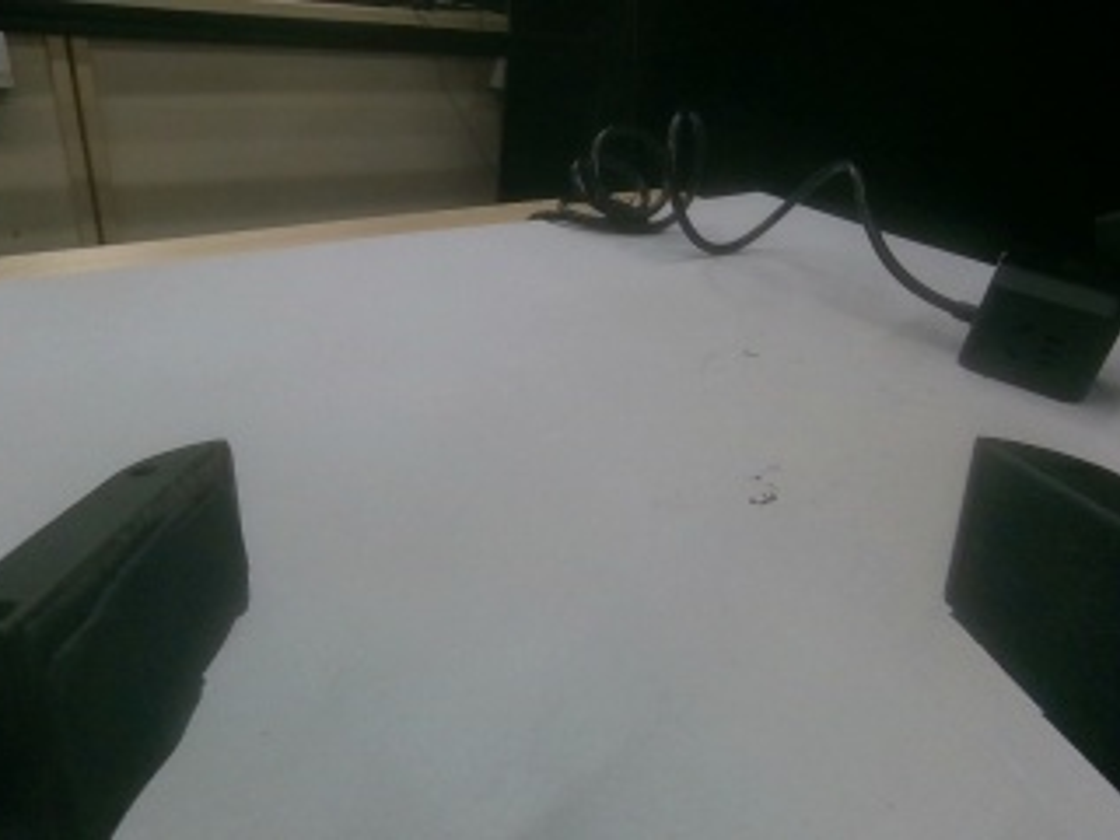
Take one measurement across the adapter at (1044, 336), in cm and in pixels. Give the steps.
Actual size: about 5.2 cm
Opposite edges: (1028, 385), (1062, 282)
Apparent size = sqrt((1062 - 1028)^2 + (385 - 282)^2) = 108 px
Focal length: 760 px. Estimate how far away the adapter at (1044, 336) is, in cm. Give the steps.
Depth = focal length * actual size / apparent size = 760 * 5.2 / 108 = 36.6 cm
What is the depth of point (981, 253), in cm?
73.9
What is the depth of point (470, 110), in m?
1.673
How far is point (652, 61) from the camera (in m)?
1.064
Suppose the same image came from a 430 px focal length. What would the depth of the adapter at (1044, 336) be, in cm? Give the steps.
Depth = focal length * actual size / apparent size = 430 * 5.2 / 108 = 20.7 cm
